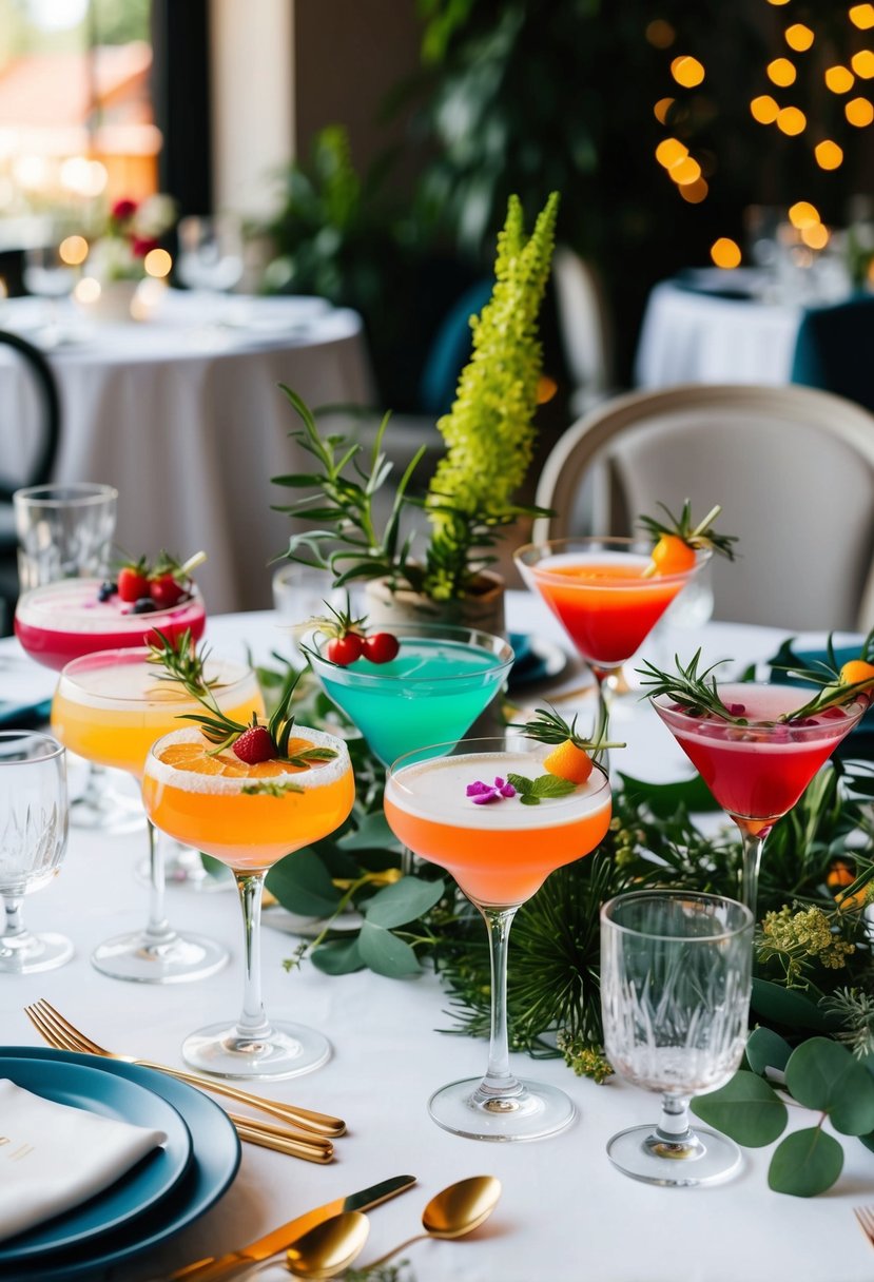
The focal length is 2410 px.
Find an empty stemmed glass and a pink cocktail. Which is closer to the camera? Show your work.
Empty stemmed glass: at (676, 1023), depth ≈ 101.4 cm
Pink cocktail: at (757, 757), depth ≈ 116.5 cm
Compare the depths: 101.4 < 116.5
Closer to the camera: empty stemmed glass
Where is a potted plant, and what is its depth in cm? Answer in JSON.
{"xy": [455, 477], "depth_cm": 140.8}
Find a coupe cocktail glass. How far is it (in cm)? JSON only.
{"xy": [497, 888], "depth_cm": 111.9}
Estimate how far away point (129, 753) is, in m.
1.30
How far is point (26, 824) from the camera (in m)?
1.21
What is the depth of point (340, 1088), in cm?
113.1
